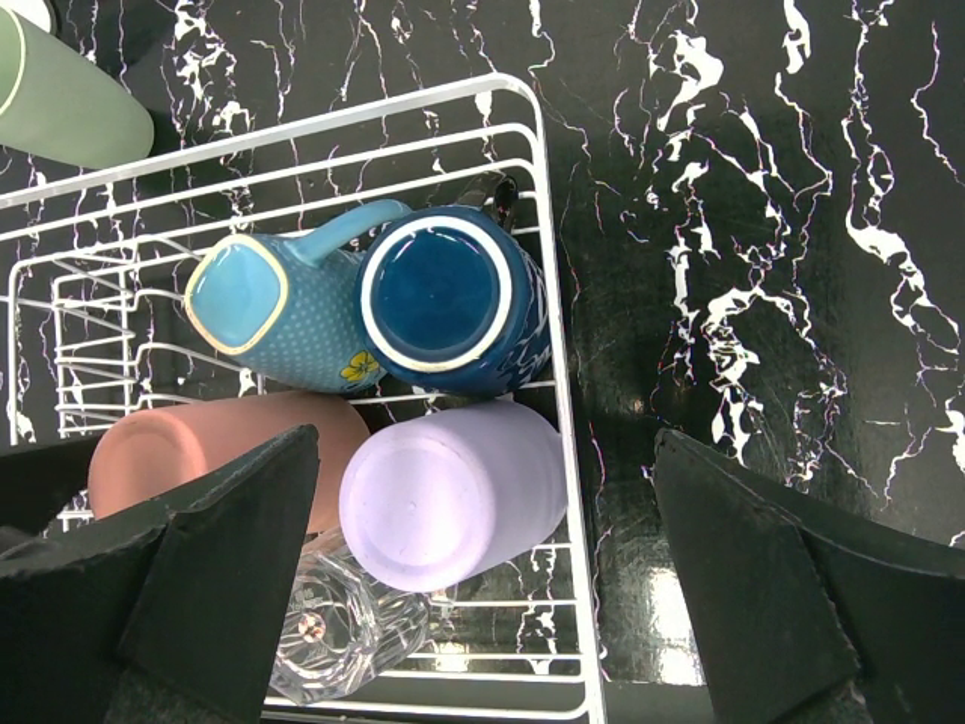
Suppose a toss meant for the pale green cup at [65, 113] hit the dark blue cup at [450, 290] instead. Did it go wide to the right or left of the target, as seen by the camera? Right
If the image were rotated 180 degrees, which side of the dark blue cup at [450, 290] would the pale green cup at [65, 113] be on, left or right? Right
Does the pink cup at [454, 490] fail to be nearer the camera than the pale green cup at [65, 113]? No
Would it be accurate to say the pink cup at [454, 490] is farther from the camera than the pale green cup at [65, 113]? No
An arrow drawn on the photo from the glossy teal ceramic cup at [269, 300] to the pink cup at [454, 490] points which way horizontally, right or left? Right
